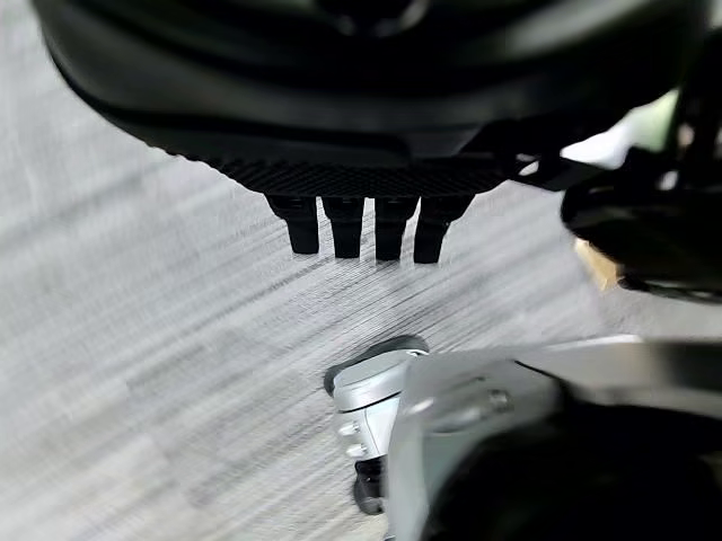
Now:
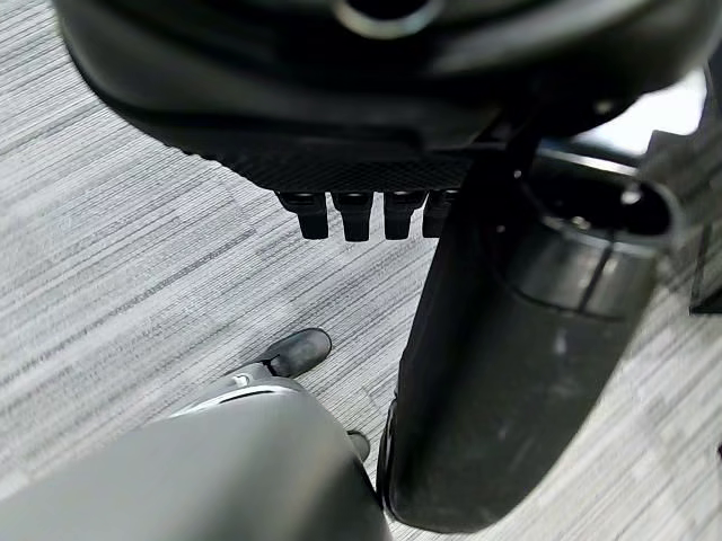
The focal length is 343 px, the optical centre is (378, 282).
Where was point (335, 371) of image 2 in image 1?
hidden
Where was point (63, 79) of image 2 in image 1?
hidden
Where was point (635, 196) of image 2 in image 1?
moved
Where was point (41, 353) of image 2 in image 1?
[181, 332]
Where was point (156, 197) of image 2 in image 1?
hidden
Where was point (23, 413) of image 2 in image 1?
[158, 384]
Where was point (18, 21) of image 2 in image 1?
hidden
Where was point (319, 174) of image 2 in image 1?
on the gripper
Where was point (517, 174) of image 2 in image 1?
on the gripper
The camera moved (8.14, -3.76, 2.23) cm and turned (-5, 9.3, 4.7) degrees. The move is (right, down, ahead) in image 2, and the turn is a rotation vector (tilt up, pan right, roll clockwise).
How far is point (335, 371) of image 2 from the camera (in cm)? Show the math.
In image 1: hidden, so can't triangulate
Depth by eye ≈ 59.9 cm
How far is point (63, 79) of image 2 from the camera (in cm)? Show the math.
In image 1: hidden, so can't triangulate
Depth by eye ≈ 52.5 cm
